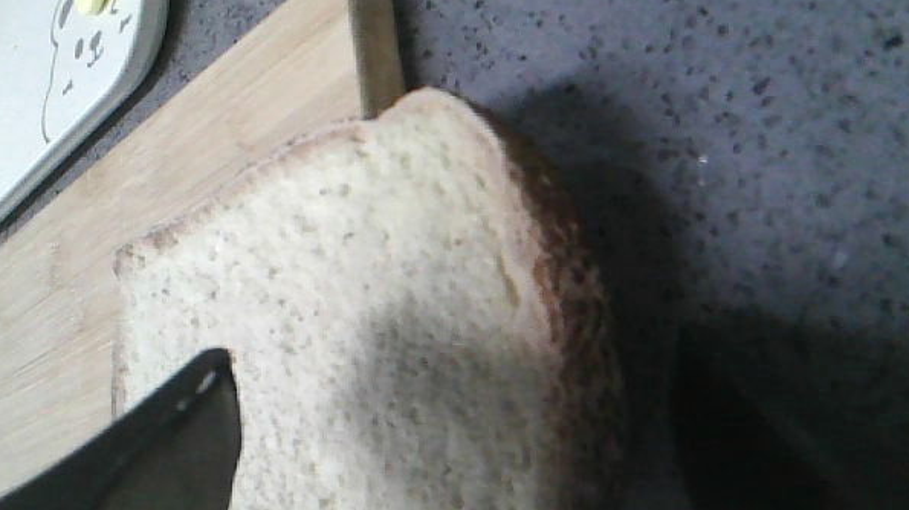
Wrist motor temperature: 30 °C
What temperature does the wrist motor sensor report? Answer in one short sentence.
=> The wrist motor is at 30 °C.
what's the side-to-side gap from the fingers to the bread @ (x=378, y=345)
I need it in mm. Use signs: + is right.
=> -15
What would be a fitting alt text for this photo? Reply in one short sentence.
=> A slice of bread rests on a wooden board on a speckled grey countertop.
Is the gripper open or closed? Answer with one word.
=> Open
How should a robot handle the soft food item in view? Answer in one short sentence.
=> Grip the bread gently so that it doesn't get squashed or torn.
